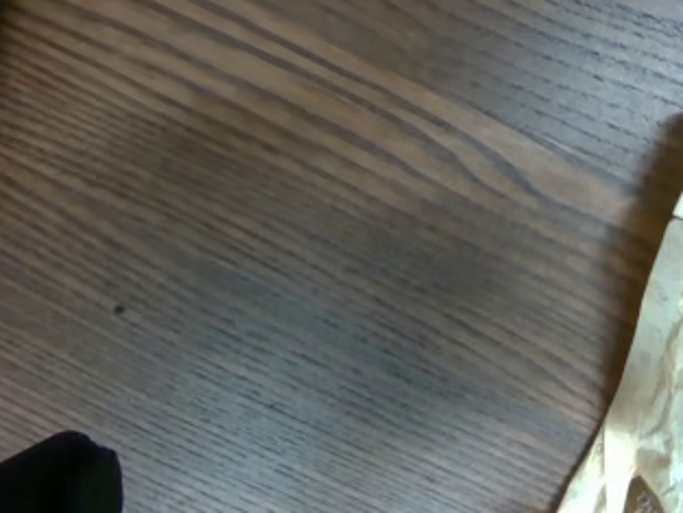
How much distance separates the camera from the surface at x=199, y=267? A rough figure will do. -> about 218 millimeters
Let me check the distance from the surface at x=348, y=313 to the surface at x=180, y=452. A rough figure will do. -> about 72 millimeters
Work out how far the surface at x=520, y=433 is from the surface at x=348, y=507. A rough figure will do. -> about 60 millimeters
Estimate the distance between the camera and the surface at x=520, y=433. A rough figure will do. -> about 213 millimeters
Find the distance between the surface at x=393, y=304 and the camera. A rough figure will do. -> about 210 millimeters
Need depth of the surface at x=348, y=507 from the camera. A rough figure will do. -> about 230 millimeters
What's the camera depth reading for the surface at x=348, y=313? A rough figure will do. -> about 213 millimeters
